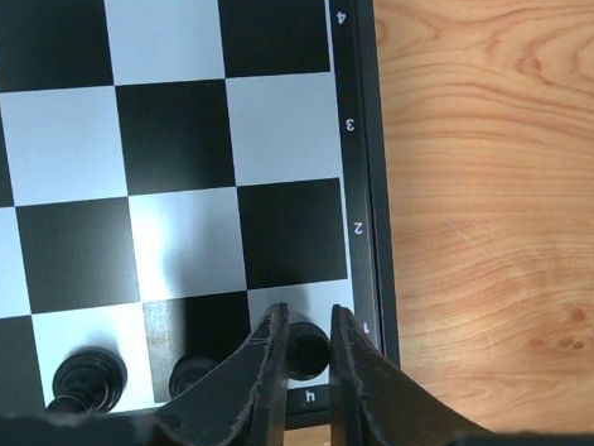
with the black pawn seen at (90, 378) stationary, does the gripper need to move left to line up with it? Yes or no?
Yes.
Which vertical direction in the frame gets the black pawn over to the board seen at (78, 172)?
Up.
are your jaws left of the board seen at (78, 172)? Yes or no?
No.
